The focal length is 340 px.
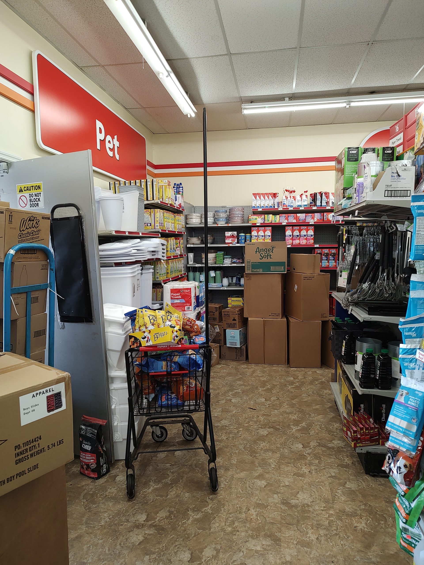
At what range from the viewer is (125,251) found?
107 inches

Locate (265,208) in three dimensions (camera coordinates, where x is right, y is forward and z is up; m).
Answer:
(0.83, 5.30, 1.16)

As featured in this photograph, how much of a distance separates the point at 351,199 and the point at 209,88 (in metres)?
2.83

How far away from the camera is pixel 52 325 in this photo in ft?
6.81

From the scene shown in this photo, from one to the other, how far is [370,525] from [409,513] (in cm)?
69

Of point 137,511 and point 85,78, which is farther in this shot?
point 85,78

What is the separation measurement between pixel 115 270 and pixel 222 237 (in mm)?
3445

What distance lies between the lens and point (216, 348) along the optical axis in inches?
183

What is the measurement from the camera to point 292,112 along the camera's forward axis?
507 cm

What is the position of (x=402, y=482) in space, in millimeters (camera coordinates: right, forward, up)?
(738, 1321, -779)

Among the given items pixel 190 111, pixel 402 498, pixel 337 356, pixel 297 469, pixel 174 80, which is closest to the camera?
pixel 402 498

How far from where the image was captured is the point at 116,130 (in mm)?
4566

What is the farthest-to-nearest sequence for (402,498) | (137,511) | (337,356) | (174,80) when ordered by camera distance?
(174,80) > (337,356) > (137,511) > (402,498)

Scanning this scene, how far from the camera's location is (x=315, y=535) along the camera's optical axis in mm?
1765

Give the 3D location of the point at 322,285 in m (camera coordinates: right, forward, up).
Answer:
(1.39, 4.26, -0.03)

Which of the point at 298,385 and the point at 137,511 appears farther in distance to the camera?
the point at 298,385

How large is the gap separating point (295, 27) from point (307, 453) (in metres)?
3.72

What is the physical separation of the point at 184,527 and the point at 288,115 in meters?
5.30

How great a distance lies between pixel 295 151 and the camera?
5.82m

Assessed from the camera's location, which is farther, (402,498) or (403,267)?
(403,267)

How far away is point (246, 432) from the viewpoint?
278 centimetres

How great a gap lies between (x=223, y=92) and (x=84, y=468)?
4519 millimetres

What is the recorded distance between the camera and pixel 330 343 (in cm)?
439
